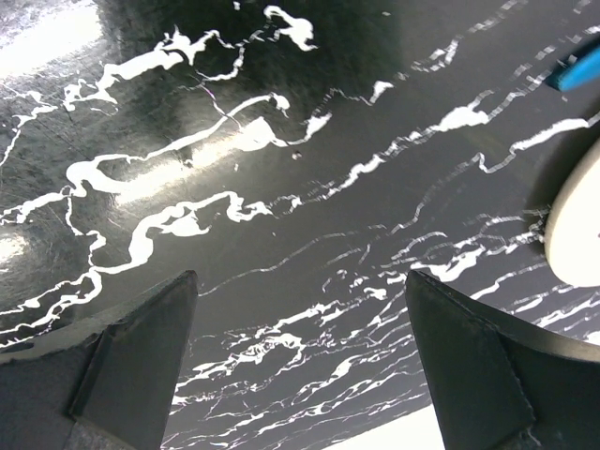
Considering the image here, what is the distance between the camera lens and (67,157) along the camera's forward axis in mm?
155

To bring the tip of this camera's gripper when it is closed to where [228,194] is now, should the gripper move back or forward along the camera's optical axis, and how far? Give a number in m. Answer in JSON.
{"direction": "forward", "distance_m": 0.037}

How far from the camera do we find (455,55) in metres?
0.168

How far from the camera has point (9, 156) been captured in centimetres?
14.9

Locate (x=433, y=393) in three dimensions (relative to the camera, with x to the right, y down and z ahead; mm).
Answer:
(42, 53, 118)

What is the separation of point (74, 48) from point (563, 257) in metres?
0.338

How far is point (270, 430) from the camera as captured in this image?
0.387 meters

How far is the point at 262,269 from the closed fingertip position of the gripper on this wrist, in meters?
0.082

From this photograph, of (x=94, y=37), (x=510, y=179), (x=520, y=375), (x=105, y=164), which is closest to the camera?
(x=520, y=375)

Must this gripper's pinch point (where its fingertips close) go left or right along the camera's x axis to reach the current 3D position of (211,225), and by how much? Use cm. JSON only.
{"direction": "left", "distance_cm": 4.7}

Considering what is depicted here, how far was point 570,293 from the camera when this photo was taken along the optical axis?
355 millimetres

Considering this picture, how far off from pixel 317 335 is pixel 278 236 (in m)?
0.114

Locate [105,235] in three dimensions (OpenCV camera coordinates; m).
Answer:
(-0.101, 0.003, 0.185)

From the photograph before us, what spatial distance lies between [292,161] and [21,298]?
0.165 metres

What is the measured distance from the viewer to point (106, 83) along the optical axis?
0.462ft

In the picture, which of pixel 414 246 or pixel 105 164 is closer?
pixel 105 164

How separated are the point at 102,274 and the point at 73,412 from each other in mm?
146

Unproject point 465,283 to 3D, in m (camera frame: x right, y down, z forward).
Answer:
(0.131, 0.044, 0.295)

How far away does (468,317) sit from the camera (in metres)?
0.094

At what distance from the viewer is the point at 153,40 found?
0.135 meters

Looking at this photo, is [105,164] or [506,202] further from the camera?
[506,202]

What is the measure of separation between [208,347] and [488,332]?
22.3 cm

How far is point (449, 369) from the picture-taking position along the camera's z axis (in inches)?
4.16

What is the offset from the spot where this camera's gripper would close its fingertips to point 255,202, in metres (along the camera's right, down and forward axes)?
(-0.024, -0.034, 0.044)

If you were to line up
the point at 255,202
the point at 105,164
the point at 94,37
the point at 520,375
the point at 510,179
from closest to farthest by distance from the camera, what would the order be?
the point at 520,375 → the point at 94,37 → the point at 105,164 → the point at 255,202 → the point at 510,179

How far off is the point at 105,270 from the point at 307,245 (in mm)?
114

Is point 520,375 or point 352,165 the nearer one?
point 520,375
